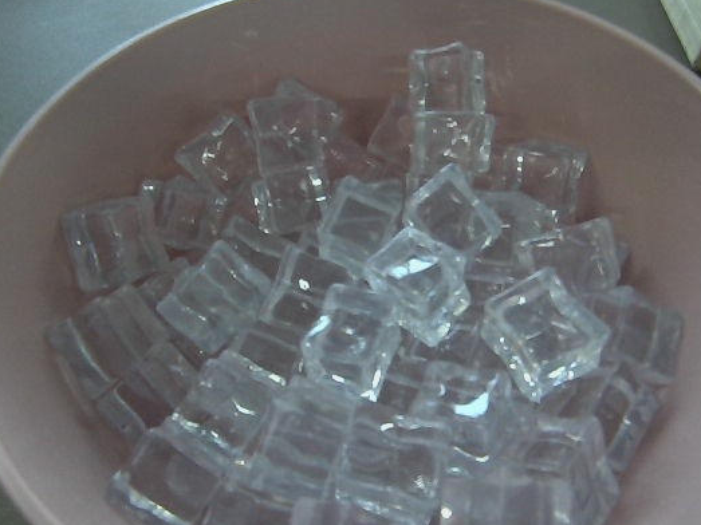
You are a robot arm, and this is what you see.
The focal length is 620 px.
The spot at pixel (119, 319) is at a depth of 19.8 centimetres.
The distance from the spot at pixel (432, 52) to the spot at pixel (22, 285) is 15.6 centimetres.
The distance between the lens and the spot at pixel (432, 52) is 22.4 centimetres.
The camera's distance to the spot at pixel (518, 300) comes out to 19.6 centimetres.
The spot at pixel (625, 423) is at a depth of 18.5 centimetres.
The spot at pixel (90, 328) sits 19.3 centimetres from the camera.
